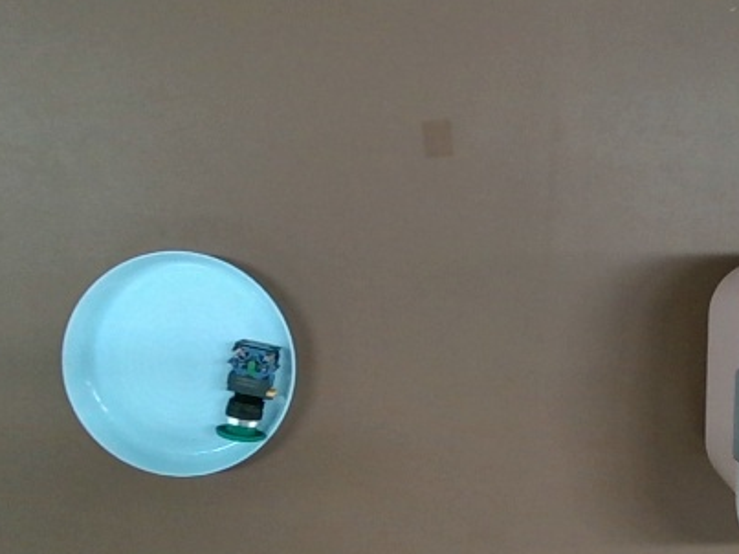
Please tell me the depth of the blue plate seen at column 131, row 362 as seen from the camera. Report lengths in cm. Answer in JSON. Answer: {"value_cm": 58.2}
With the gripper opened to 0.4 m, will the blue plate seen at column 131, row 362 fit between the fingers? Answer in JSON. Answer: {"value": true}
